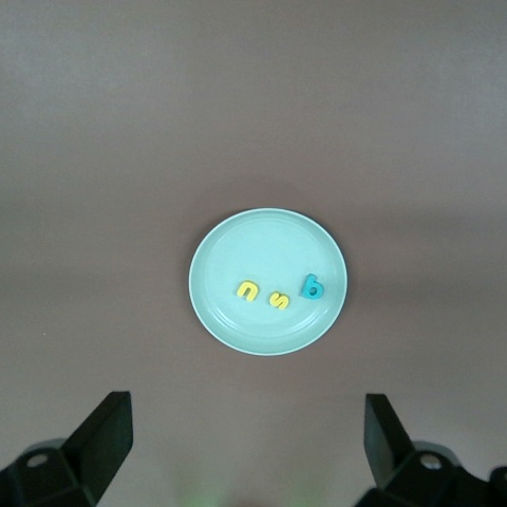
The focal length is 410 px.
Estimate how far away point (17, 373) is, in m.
0.565
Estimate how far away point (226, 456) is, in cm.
61.7
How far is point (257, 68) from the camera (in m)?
0.457
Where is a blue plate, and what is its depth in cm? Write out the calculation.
Position in the image: (268, 271)
Edge pixels: (189, 281), (346, 281)
Size in the image = 346 - 189 = 157 px
Real size ≈ 19.7 cm
Depth = focal length * real size / size in the image = 410 * 19.7 / 157 = 51.4 cm
